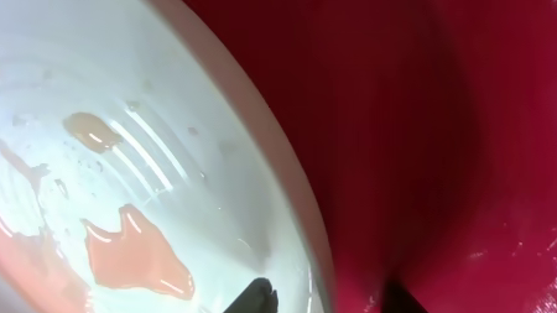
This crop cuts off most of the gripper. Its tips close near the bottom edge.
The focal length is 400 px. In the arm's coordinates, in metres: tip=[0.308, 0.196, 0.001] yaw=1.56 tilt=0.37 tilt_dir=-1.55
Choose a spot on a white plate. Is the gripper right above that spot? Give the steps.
White plate: at (68, 40)
Going straight down, the gripper lands at: (328, 290)
Gap right in the picture ≈ -0.074 m
Gap up in the picture ≈ 0.054 m
Picture right, in the arm's axes = (cos(yaw), sin(yaw)) = (cos(1.56), sin(1.56)) = (0.011, 1.000)
Picture up, in the arm's axes = (-sin(yaw), cos(yaw)) = (-1.000, 0.011)
Move = gap right × picture right + gap up × picture up = -0.074 × (0.011, 1.000) + 0.054 × (-1.000, 0.011) = (-0.055, -0.073) m
Target = tip + move = (0.308, 0.196) + (-0.055, -0.073) = (0.253, 0.123) m
Distance to move = √((-0.055)² + (-0.073)²) = 0.091 m
Lined up (within 0.02 m)? 0.091 ≥ 0.02, so no
